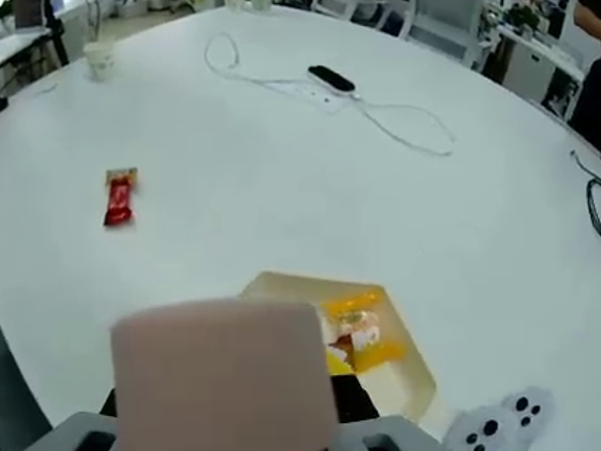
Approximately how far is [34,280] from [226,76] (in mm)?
508

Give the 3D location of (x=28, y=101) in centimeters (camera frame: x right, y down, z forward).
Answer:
(-64.8, -29.8, 48.4)

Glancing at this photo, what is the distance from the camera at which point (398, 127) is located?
1.632 ft

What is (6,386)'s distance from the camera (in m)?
0.176

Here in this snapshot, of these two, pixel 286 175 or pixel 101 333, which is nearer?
pixel 101 333

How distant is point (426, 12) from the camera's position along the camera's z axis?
1.423 meters

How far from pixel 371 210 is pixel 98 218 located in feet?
1.102

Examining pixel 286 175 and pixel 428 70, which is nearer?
pixel 286 175

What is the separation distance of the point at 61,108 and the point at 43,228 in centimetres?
33.9

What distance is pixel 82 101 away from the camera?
48.1 centimetres

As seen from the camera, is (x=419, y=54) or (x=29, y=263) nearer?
(x=29, y=263)

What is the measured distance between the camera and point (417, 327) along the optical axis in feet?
0.944

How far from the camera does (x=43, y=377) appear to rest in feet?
0.637

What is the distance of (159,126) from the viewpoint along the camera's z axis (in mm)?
438

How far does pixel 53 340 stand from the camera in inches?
8.64

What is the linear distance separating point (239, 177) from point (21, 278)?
1.015ft

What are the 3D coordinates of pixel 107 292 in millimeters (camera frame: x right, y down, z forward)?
(-193, 73, 265)

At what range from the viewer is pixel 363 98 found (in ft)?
1.800

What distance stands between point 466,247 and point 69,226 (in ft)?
1.637

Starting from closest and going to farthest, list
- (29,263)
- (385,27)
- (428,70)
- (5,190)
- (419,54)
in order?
(29,263) → (5,190) → (428,70) → (419,54) → (385,27)

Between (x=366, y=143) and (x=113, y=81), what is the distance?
55.5 cm

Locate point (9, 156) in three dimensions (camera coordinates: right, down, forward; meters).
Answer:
(-0.521, -0.117, 0.362)

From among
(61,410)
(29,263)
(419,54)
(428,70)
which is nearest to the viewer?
(61,410)
